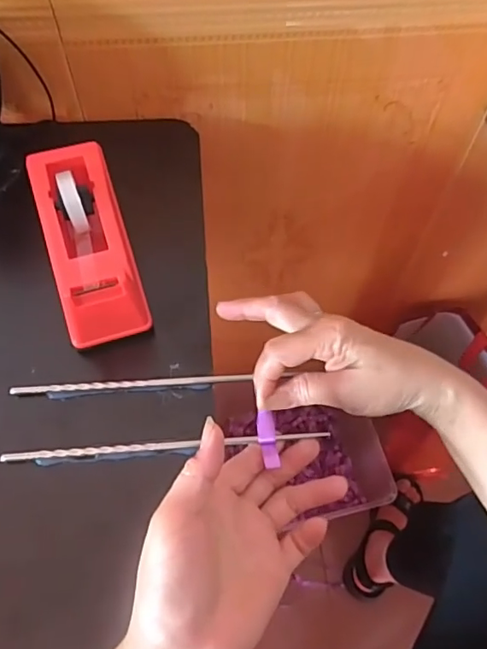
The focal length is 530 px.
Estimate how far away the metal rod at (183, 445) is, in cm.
36.6
